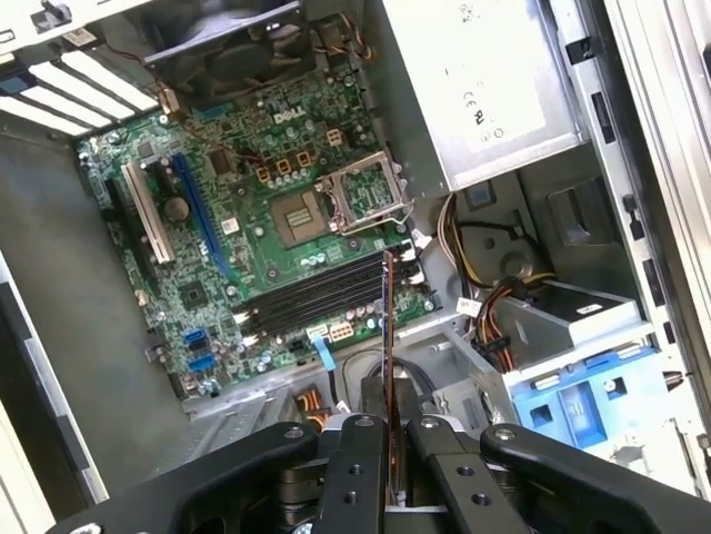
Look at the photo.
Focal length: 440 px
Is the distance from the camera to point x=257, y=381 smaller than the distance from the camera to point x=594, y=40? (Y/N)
N
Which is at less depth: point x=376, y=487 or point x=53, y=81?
Point x=376, y=487
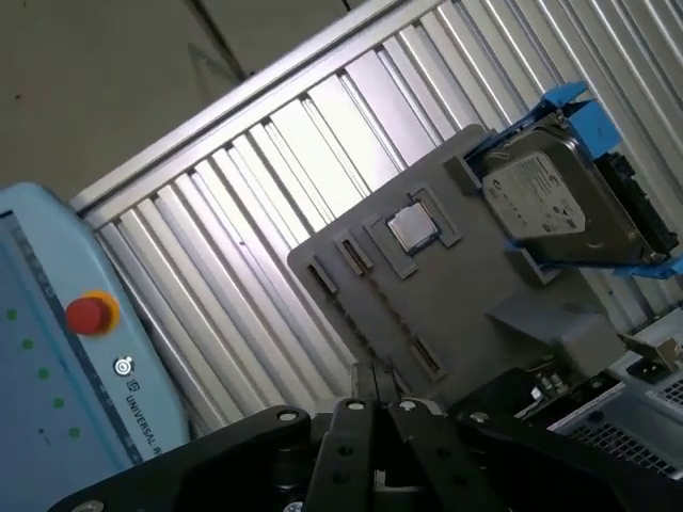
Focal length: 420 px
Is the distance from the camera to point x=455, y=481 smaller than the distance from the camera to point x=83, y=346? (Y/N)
Y
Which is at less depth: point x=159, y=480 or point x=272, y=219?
Point x=159, y=480
